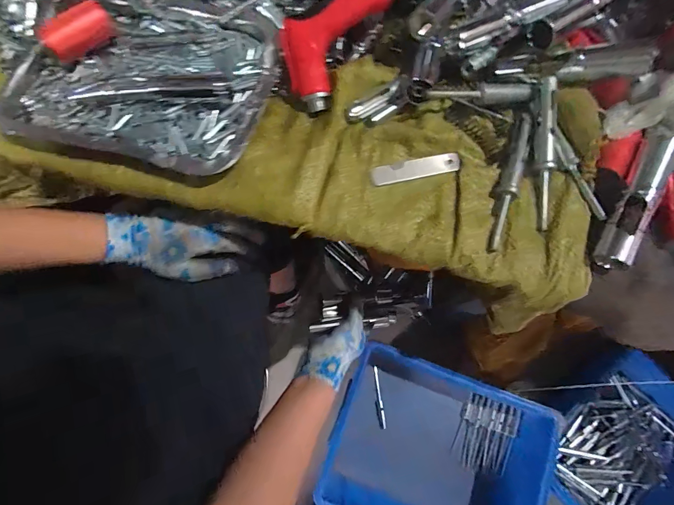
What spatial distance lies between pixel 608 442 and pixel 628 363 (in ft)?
0.60

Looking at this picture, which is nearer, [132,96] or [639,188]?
[639,188]

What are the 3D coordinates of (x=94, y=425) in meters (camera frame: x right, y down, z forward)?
(-0.227, 0.162, 0.322)

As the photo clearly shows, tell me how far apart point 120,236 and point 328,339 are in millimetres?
280

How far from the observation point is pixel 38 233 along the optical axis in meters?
0.33

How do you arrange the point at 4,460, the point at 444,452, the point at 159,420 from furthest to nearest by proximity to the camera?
the point at 444,452, the point at 159,420, the point at 4,460

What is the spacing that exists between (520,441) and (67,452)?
0.67m

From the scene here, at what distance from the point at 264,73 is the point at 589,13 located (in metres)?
0.31

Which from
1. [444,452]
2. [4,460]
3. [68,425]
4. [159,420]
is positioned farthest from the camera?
[444,452]

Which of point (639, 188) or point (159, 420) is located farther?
point (159, 420)

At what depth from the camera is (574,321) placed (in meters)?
0.75

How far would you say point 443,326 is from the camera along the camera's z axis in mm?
839

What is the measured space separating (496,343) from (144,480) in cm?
72.9

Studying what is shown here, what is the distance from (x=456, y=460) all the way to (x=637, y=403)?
1.535 ft

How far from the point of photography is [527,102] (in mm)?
342

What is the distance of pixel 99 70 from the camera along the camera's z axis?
35.6 cm

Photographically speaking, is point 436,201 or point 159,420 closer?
point 436,201

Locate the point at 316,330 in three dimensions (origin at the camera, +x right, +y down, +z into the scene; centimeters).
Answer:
(-3.1, 11.4, 50.2)

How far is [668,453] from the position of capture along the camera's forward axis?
2.367 feet

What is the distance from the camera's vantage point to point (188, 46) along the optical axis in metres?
0.34

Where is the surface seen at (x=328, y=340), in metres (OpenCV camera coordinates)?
(-0.011, 0.121, 0.471)

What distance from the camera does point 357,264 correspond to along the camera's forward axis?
0.82 meters

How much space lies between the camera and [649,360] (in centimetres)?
72.0
